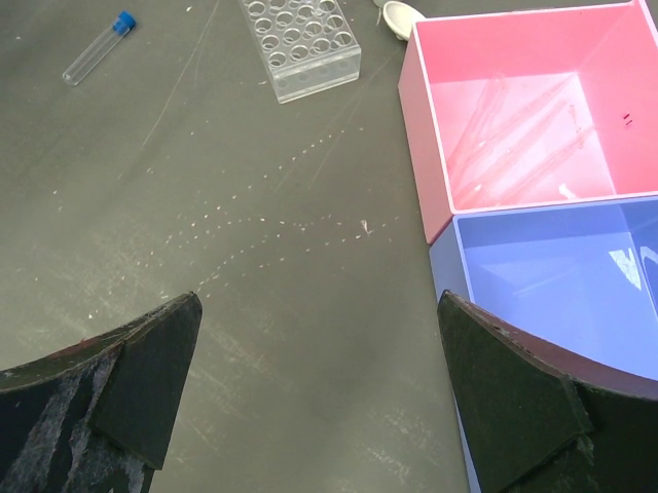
If the blue cap at x=124, y=23 were slid to the pink tray at x=531, y=107, which way would it move in the image, down or up? Down.
Tell me whether the pink tray at x=531, y=107 is left or right of the blue cap at x=124, y=23 in the image. Right.
